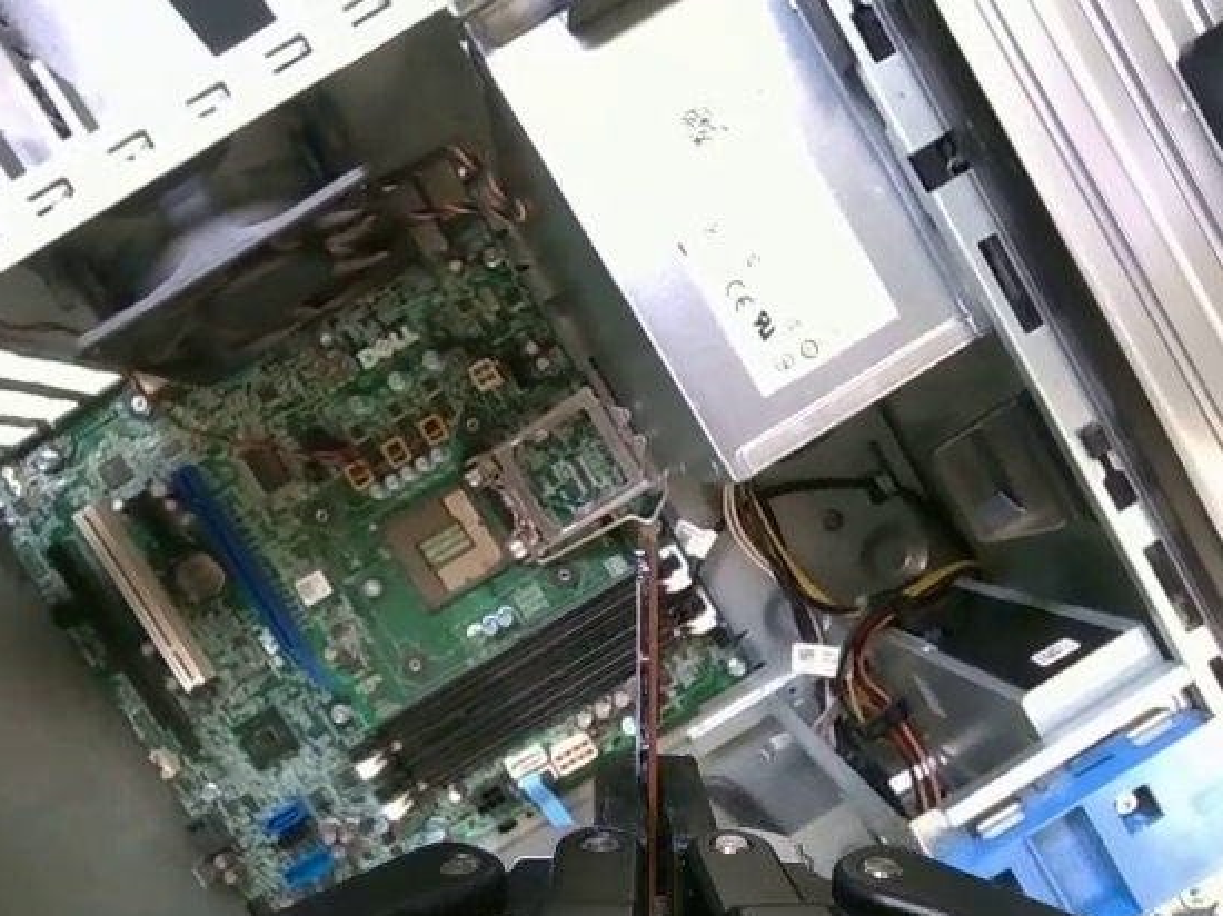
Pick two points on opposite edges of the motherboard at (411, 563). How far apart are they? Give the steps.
Physical size ≈ 24.8 cm
Opposite edges: (134, 728), (629, 435)
Apparent size = √((629 - 134)² + (728 - 435)²) = 575 px
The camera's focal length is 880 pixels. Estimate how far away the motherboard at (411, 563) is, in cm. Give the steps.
Depth = focal length · physical size / apparent size = 880 · 24.8 / 575 = 38.0 cm
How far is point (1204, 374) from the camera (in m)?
0.392
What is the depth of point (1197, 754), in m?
0.234
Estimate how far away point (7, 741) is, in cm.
31.4
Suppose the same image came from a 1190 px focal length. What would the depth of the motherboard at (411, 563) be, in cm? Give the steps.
Depth = focal length · physical size / apparent size = 1190 · 24.8 / 575 = 51.3 cm
